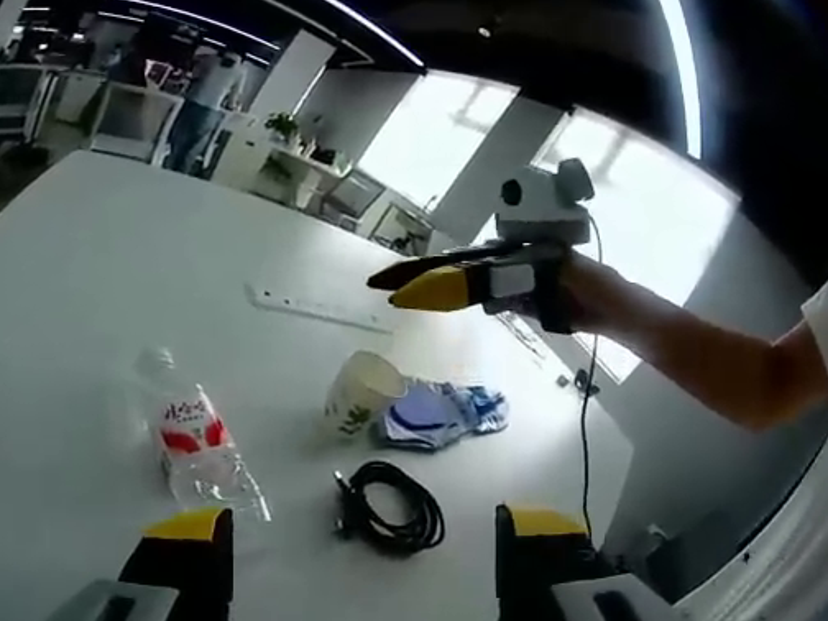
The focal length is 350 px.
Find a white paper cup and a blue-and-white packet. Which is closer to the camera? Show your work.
White paper cup: at (360, 393), depth ≈ 32.9 cm
Blue-and-white packet: at (441, 413), depth ≈ 50.6 cm
Comparison: 32.9 < 50.6
Answer: white paper cup
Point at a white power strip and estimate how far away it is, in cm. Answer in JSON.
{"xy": [319, 304], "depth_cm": 58.9}
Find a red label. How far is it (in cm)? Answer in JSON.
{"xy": [194, 444], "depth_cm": 20.2}
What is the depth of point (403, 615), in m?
0.23
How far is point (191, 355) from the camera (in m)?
0.33
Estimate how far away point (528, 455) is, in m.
0.59
